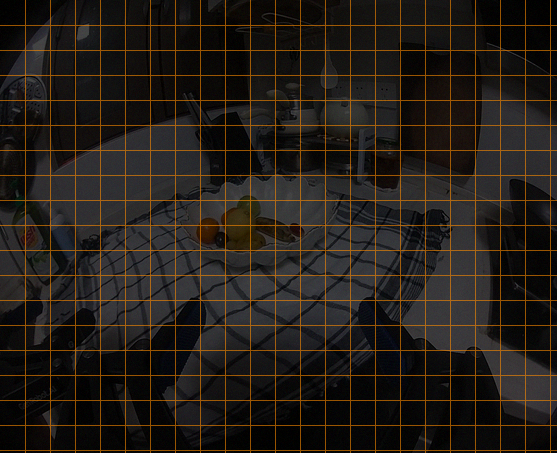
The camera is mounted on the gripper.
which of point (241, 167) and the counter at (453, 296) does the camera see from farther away Point (241, 167) is farther.
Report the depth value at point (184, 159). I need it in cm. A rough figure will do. I'd say 62 centimeters.
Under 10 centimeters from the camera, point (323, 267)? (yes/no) no
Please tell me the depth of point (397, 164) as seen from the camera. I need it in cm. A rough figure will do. I'd say 52 centimeters.
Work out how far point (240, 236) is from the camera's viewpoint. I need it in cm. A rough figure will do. Roughly 35 centimeters.
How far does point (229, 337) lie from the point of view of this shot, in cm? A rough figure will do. About 24 centimeters.
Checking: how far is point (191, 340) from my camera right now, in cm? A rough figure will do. Looks like 9 centimeters.
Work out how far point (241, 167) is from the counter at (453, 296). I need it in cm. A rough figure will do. Close to 66 centimeters.
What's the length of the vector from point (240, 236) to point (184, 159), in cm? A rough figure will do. They're about 45 centimeters apart.
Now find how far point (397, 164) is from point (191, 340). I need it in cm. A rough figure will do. Estimated: 62 centimeters.
